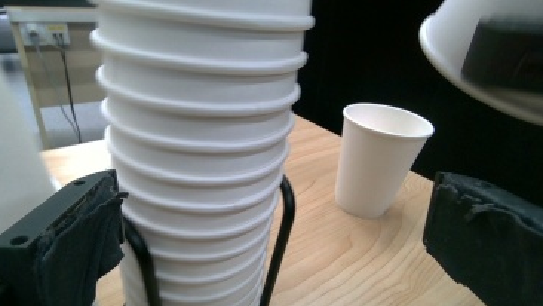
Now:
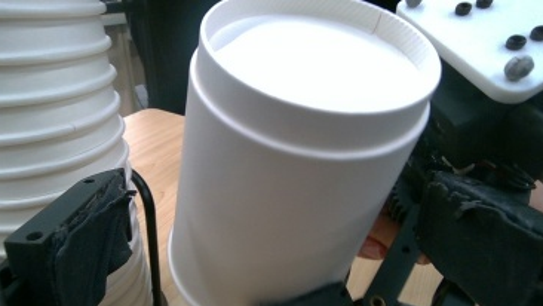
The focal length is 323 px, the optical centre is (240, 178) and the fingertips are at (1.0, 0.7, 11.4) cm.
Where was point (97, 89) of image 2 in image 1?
[284, 73]
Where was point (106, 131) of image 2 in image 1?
[277, 123]
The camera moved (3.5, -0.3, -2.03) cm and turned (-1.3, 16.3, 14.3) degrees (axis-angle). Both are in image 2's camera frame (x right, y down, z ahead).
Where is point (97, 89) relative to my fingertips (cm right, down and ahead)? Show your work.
Same point in image 1: (284, 73)
Lens distortion: small
Corrected for the turn = (284, 73) rotated by (1.3, -16.3, -14.3) degrees = (163, 67)
Disparity in x = 163 - 97 = 66 px
Pixels from centre = 163 - 240 = -77 px
Depth = (focal length × move right - pixels from centre × move ahead) / disparity = (323 × 3.5 - (-77) × (-2.03)) / 66 = (1130.5 - 156.31) / 66 = 974.19 / 66 = 14.8 cm
Right of the camera = (x - centre x) × depth / focal length = (97 - 240) × 14.8 / 323 = -6.6 cm
Down from the camera = (y - centre y) × depth / focal length = (89 - 178) × 14.8 / 323 = -4.1 cm
Offset = (right, down, depth) - fingertips = (-6.6, -4.1, 14.8) - (1.0, 0.7, 11.4) = (-7.6, -4.8, 3.4) cm
Between the fingers? no
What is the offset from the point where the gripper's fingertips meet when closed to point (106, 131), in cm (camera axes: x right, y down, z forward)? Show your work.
Same point in image 1: (277, 123)
Lens distortion: small
Corrected for the turn = (277, 123) rotated by (1.3, -16.3, -14.3) degrees = (169, 119)
Disparity in x = 169 - 106 = 63 px
Pixels from centre = 169 - 240 = -71 px
Depth = (focal length × move right - pixels from centre × move ahead) / disparity = (323 × 3.5 - (-71) × (-2.03)) / 63 = (1130.5 - 144.13) / 63 = 986.37 / 63 = 15.7 cm
Right of the camera = (x - centre x) × depth / focal length = (106 - 240) × 15.7 / 323 = -6.5 cm
Down from the camera = (y - centre y) × depth / focal length = (131 - 178) × 15.7 / 323 = -2.3 cm
Offset = (right, down, depth) - fingertips = (-6.5, -2.3, 15.7) - (1.0, 0.7, 11.4) = (-7.5, -3.0, 4.3) cm
Between the fingers? no
